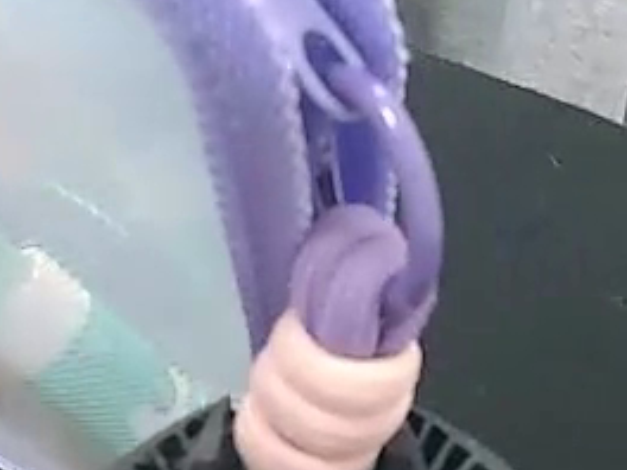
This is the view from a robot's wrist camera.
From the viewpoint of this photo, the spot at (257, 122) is 10 centimeters away.
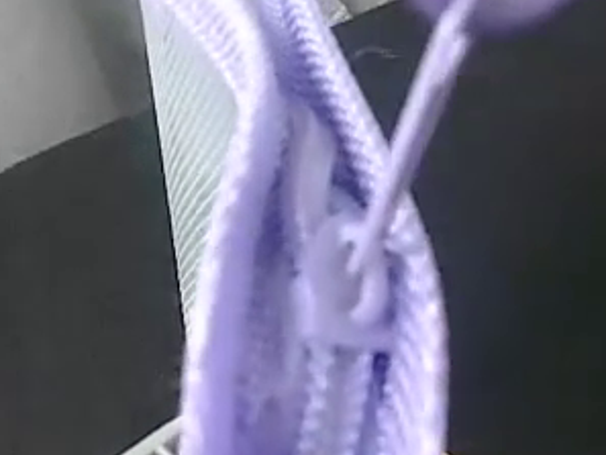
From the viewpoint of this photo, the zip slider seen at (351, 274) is 9 centimeters away.
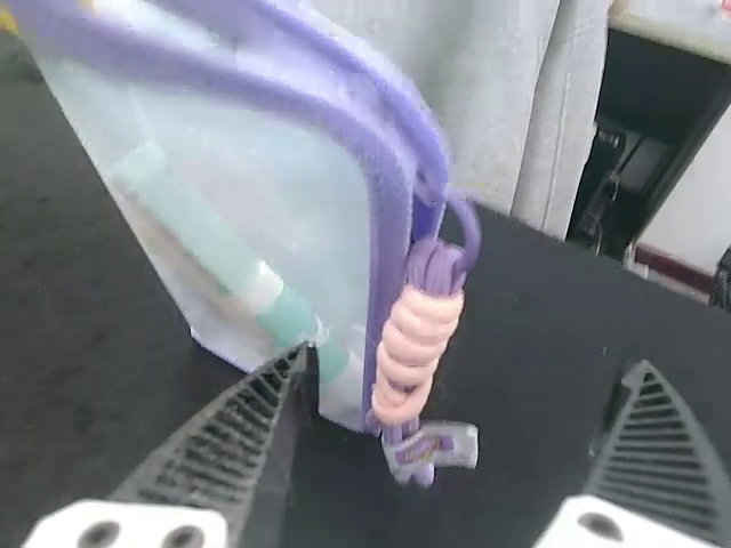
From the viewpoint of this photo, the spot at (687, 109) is 138 centimeters away.
